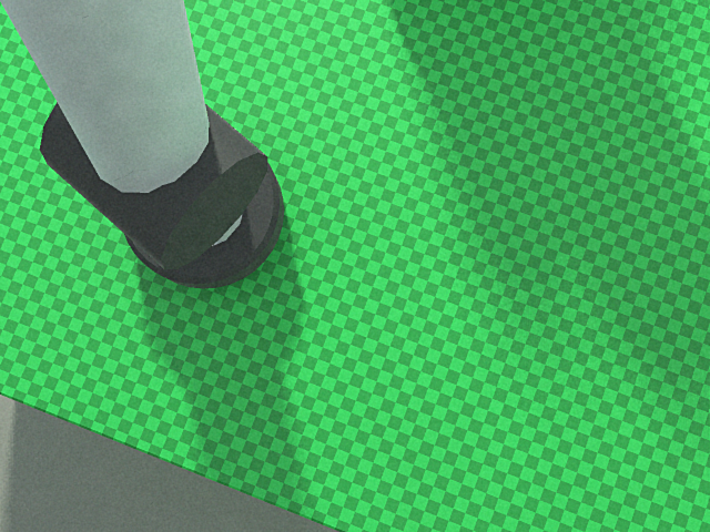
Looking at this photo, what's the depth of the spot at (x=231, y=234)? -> Roughly 622 millimetres.
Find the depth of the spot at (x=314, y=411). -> Roughly 634 millimetres.
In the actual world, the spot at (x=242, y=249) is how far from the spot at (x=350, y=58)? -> Roughly 182 millimetres.
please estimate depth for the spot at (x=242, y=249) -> Roughly 619 millimetres.
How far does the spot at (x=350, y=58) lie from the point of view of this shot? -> Roughly 676 millimetres.
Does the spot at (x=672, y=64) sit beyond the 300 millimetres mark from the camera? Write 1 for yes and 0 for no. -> 1
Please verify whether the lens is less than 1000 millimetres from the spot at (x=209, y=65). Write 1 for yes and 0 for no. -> 1
